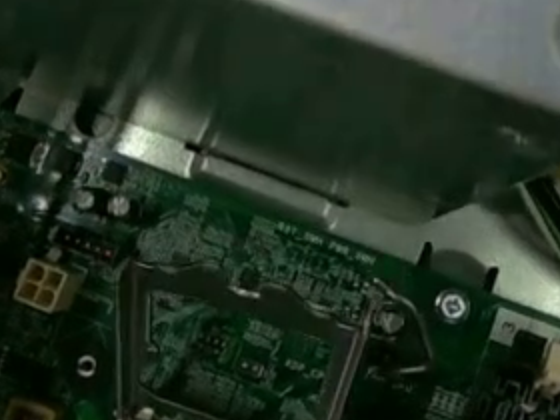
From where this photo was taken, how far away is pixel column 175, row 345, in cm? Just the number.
20
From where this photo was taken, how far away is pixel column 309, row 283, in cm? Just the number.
19
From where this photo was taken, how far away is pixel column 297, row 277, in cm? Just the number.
20
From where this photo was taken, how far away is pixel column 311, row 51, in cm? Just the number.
6
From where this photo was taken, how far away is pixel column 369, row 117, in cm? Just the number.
8
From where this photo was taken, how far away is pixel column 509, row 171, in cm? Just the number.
8
